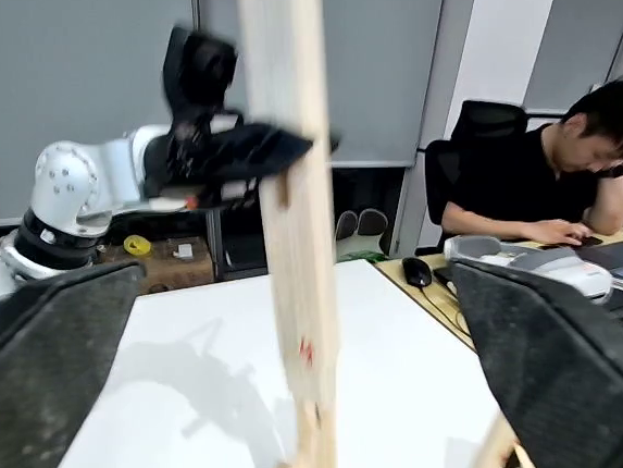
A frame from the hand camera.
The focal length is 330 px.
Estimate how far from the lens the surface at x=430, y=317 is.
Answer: That's 63.0 cm.
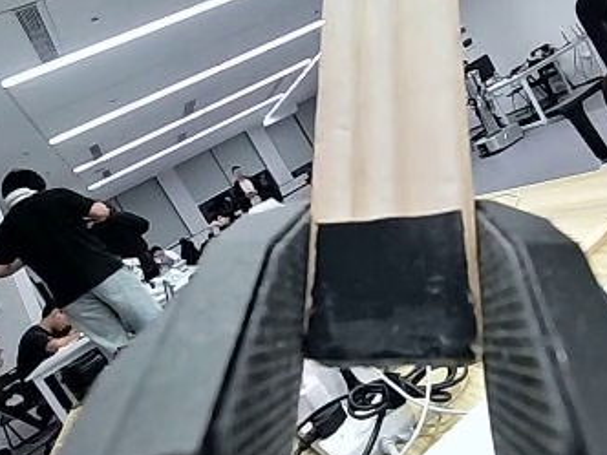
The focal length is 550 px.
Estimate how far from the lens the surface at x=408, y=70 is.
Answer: That's 10.9 cm.
